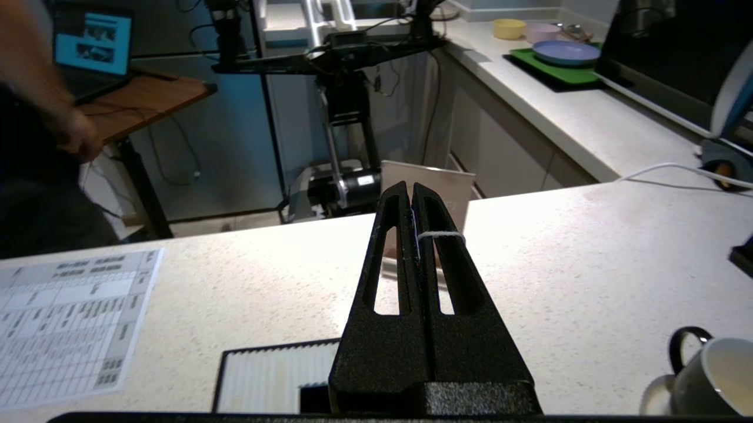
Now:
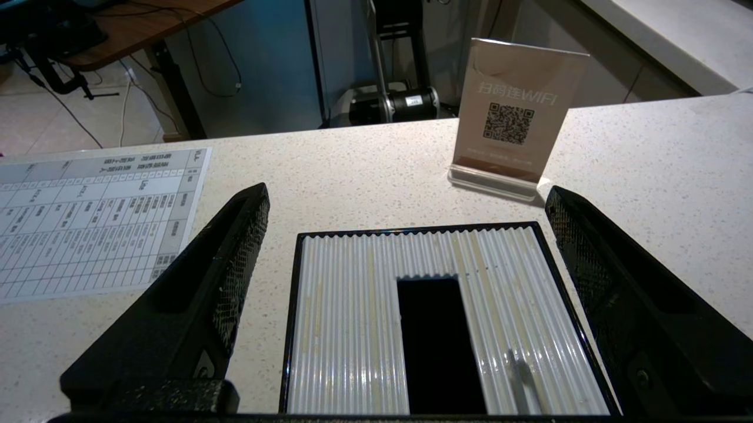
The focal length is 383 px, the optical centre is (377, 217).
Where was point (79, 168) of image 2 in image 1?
[31, 275]
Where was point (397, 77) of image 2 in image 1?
[353, 155]
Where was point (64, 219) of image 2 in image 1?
[11, 328]
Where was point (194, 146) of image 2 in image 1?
[148, 247]
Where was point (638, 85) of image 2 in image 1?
[552, 168]
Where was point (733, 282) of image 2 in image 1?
[615, 352]
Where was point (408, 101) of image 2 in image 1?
[360, 181]
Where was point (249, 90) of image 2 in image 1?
[210, 171]
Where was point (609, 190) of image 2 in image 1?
[516, 273]
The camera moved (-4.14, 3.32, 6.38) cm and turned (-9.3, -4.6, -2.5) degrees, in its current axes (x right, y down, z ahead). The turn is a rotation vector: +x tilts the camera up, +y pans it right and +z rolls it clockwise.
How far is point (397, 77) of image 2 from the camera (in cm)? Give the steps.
In image 1: (353, 155)
Lens distortion: small
Corrected for the turn = (353, 155) rotated by (9.3, 4.6, 2.5) degrees = (388, 89)
Shift in y = 89 - 77 = 12 px
Pixels from centre = 89 - 217 = -128 px
Depth = (focal length · move down - pixels from centre · move ahead) / shift = (383 · 3.32 - (-128) · 6.38) / 12 = (1271.56 - (-816.64)) / 12 = 2088.2 / 12 = 174.0 cm
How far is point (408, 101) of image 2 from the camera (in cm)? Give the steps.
In image 1: (360, 181)
Lens distortion: small
Corrected for the turn = (360, 181) rotated by (9.3, 4.6, 2.5) degrees = (394, 117)
Shift in y = 117 - 101 = 16 px
Pixels from centre = 117 - 217 = -100 px
Depth = (focal length · move down - pixels from centre · move ahead) / shift = (383 · 3.32 - (-100) · 6.38) / 16 = (1271.56 - (-638)) / 16 = 1909.56 / 16 = 119.3 cm
